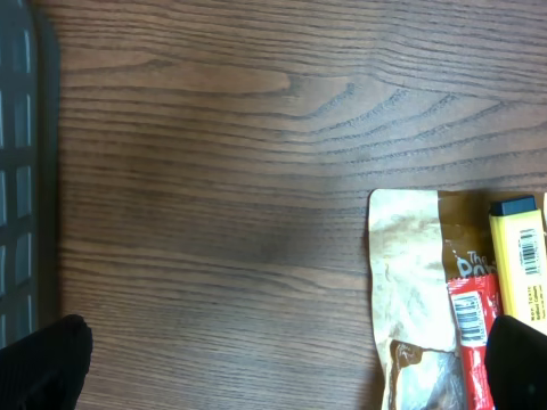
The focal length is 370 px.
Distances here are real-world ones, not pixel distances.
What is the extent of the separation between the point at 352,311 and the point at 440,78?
0.163 m

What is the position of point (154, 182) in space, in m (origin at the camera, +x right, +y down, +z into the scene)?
(-0.078, -0.014, 0.244)

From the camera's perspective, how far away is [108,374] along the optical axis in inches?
10.67

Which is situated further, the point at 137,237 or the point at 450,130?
the point at 137,237

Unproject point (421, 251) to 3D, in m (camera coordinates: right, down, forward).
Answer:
(0.092, 0.029, 0.229)

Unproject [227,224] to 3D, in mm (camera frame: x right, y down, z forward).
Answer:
(-31, 13, 247)

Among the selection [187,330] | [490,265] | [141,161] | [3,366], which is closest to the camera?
[3,366]

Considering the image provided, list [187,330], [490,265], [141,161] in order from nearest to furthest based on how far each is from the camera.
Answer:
1. [490,265]
2. [141,161]
3. [187,330]

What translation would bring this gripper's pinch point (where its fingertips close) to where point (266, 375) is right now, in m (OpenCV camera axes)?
(-0.006, 0.089, 0.171)

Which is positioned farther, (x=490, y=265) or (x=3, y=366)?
(x=490, y=265)

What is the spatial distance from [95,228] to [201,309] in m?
0.090

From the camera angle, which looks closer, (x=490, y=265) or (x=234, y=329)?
(x=490, y=265)

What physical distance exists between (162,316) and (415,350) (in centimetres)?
17.3

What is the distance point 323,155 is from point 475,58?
0.110m

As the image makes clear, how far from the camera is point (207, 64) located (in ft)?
0.752

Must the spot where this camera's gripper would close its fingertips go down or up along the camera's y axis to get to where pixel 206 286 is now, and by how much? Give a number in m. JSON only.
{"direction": "down", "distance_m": 0.022}

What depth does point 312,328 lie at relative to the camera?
0.258 meters

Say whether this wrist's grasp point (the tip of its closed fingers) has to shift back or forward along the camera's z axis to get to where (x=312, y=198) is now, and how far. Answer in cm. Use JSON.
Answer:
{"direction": "forward", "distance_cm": 14.7}

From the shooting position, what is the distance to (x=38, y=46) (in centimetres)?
19.5

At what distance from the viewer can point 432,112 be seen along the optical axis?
22.9cm

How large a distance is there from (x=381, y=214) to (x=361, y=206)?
0.044 ft

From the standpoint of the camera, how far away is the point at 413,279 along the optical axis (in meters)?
0.229

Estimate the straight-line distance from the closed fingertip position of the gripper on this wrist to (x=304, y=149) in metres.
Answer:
0.158

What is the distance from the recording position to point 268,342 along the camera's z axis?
10.30 inches

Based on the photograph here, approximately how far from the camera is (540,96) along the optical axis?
22.5 cm

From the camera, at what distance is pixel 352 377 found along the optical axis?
264 mm
